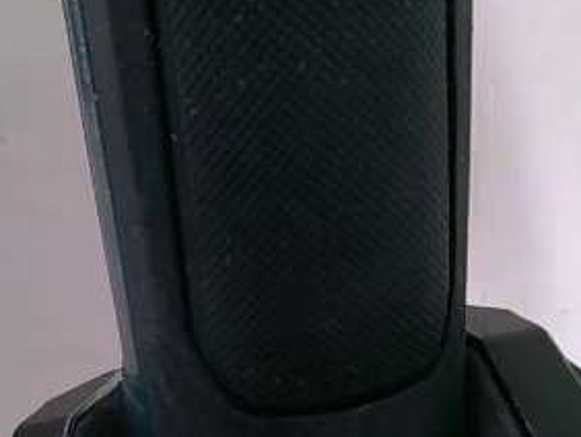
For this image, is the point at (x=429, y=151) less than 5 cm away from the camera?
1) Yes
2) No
2) No
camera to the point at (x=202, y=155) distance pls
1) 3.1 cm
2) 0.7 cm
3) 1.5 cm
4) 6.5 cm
4) 6.5 cm
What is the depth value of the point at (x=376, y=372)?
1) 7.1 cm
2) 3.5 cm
1) 7.1 cm
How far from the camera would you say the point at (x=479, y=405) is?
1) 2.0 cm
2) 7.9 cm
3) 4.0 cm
2) 7.9 cm
